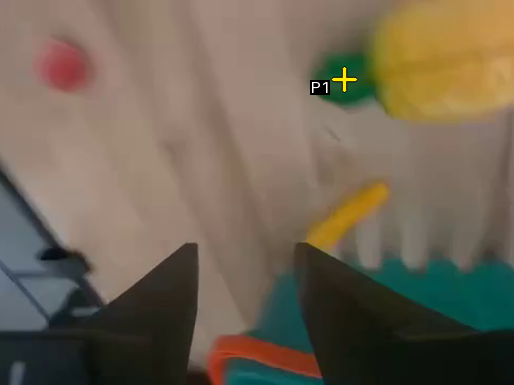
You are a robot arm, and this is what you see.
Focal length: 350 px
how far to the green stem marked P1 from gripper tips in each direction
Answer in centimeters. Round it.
4 centimetres to the right, 5 centimetres up, 5 centimetres forward
